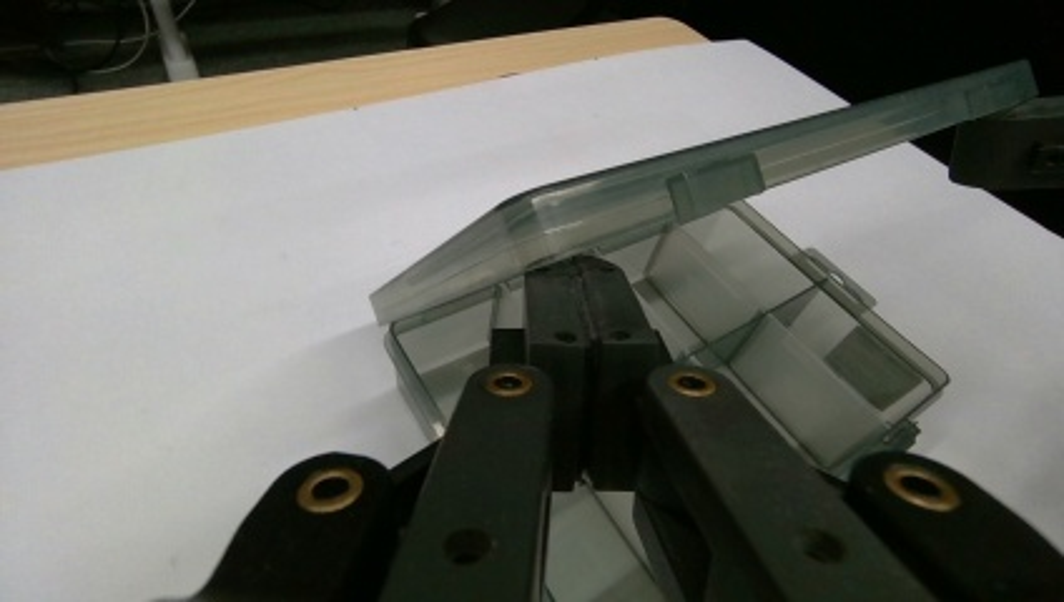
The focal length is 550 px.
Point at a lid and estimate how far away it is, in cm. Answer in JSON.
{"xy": [595, 211], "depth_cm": 8.7}
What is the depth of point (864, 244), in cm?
34.9
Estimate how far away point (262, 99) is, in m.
0.377
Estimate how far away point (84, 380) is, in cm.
20.9
